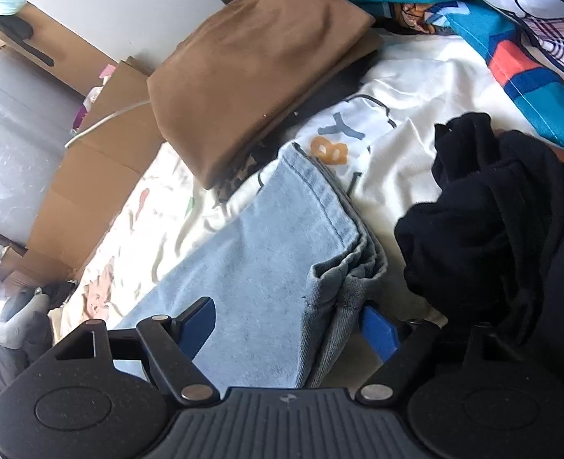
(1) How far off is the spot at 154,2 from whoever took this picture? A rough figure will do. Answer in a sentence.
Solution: The estimated depth of the spot at 154,2 from the camera is 0.44 m.
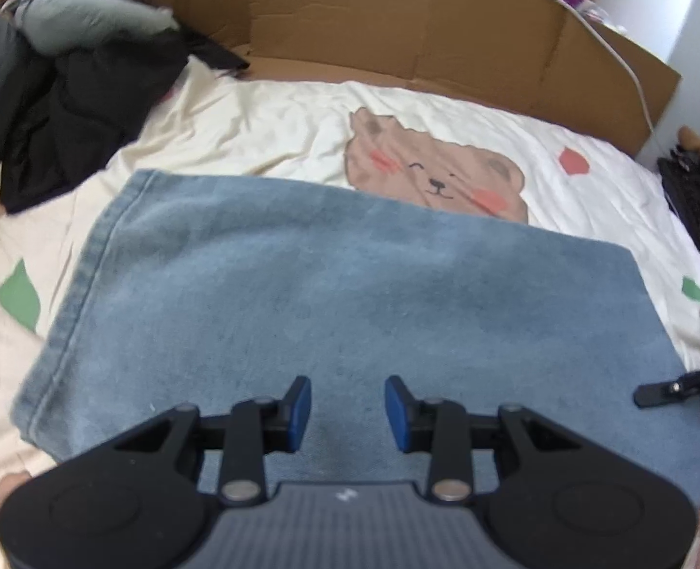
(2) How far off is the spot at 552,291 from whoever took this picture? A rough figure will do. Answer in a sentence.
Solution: The estimated depth of the spot at 552,291 from the camera is 0.26 m.
